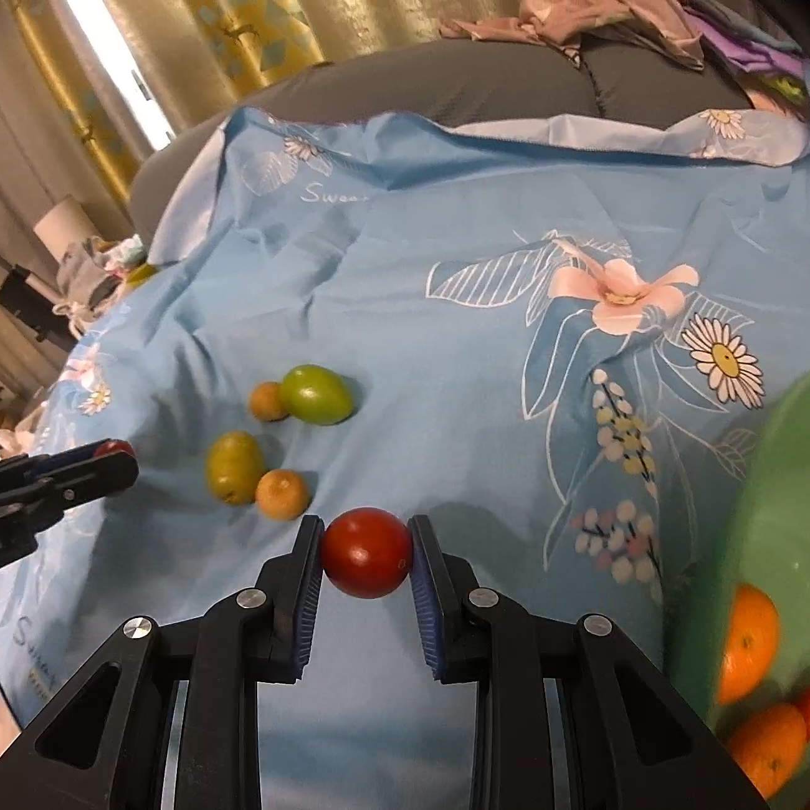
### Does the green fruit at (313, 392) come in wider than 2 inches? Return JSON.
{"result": false}

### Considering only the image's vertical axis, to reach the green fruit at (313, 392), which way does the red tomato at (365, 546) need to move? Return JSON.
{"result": "up"}

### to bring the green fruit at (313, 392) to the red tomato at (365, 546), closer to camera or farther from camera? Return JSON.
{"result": "closer"}

